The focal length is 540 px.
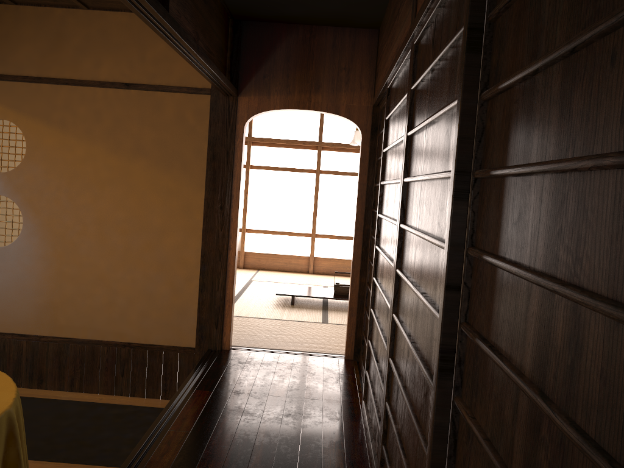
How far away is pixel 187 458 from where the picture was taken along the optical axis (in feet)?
8.49

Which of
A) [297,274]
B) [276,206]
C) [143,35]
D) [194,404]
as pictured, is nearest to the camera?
[194,404]

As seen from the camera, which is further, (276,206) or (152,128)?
(276,206)

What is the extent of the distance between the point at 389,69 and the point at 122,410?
3122mm

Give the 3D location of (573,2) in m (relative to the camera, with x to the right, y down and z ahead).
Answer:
(0.43, -0.35, 0.89)

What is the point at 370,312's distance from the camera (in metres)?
3.28

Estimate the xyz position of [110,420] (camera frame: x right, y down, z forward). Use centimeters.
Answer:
(-145, 146, 390)

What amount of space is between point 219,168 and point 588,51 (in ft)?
11.8

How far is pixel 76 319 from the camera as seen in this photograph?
4.33m

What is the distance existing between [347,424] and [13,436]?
1.70 meters

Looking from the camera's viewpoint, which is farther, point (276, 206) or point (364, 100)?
point (276, 206)

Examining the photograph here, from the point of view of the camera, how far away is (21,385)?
172 inches

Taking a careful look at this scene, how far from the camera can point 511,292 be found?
1073 millimetres

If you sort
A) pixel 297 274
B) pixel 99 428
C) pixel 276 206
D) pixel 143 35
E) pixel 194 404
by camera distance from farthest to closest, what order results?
1. pixel 276 206
2. pixel 297 274
3. pixel 143 35
4. pixel 99 428
5. pixel 194 404

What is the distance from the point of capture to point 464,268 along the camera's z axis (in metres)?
1.37

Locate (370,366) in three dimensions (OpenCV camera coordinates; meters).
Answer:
(0.35, 0.88, 3.20)

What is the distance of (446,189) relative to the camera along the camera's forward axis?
4.98 ft

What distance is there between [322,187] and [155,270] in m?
8.54

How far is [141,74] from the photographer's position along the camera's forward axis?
166 inches

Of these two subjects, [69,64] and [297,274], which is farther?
[297,274]

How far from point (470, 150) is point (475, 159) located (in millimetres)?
27

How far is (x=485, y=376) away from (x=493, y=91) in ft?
2.11

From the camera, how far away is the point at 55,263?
4309mm
